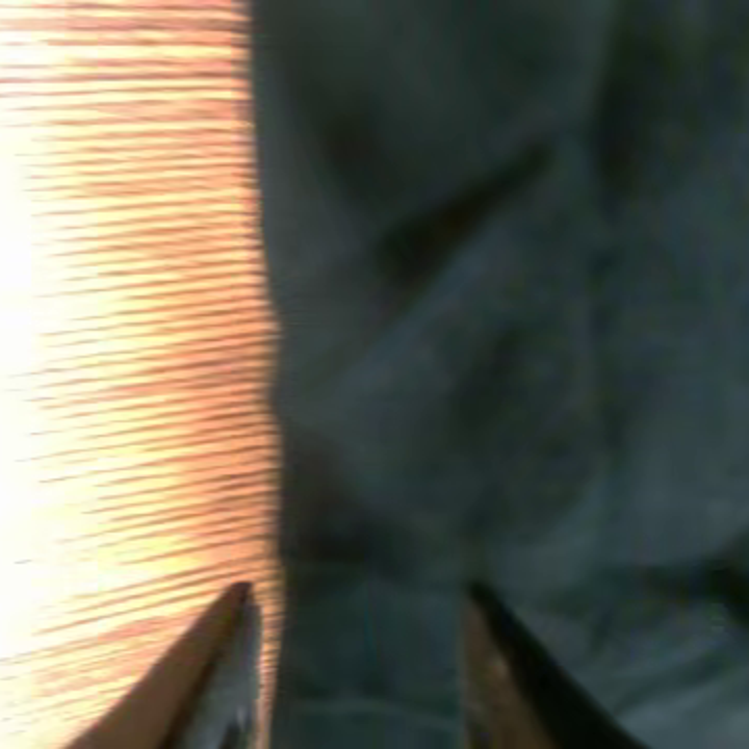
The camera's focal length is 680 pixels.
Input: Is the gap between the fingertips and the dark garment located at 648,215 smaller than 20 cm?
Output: Yes.
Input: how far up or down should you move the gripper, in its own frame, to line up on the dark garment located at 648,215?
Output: Up 4.0 cm.
